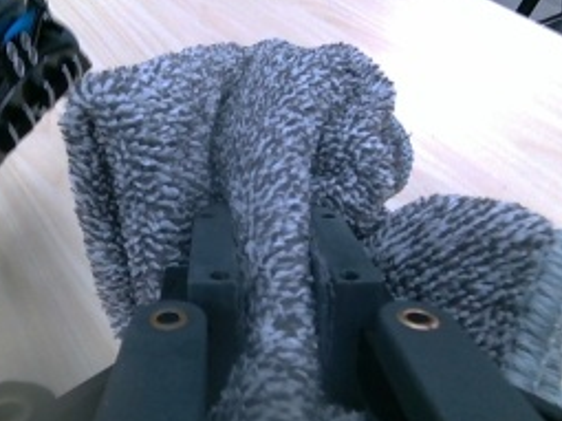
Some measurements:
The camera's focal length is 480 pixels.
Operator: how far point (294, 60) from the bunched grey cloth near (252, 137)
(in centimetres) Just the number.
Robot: 2.2
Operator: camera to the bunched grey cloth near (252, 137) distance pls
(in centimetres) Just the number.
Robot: 9.7
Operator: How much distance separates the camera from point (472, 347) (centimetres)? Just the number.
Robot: 6.7
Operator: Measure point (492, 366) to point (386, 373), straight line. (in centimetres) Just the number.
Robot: 1.3
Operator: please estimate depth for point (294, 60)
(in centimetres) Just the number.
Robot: 10.7
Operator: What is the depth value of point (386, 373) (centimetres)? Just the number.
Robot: 6.7
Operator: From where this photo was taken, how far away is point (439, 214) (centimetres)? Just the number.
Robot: 9.5
